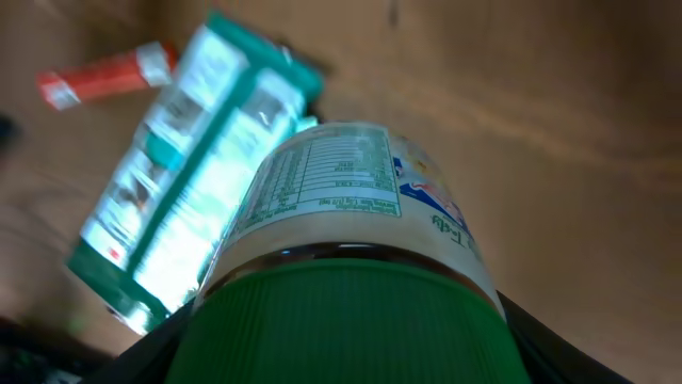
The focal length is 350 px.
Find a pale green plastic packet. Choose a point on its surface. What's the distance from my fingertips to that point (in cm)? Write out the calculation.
Where the fingertips would meet: at (337, 317), depth ≈ 9.5 cm
Pale green plastic packet: at (226, 112), depth ≈ 32.1 cm
Forward = object depth − fingertip depth = 32.1 − 9.5 = 22.6 cm
Right of the fingertips ≈ -10.3 cm
Down from the fingertips ≈ -10.7 cm
Straight-line distance = √(forward² + right² + down²) = √(22.6² + (-10.3)² + (-10.7)²) = 27.0 cm
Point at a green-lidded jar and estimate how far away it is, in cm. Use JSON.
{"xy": [348, 297], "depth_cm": 5.5}
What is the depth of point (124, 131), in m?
0.374
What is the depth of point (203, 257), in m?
0.324
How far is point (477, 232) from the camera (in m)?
0.344
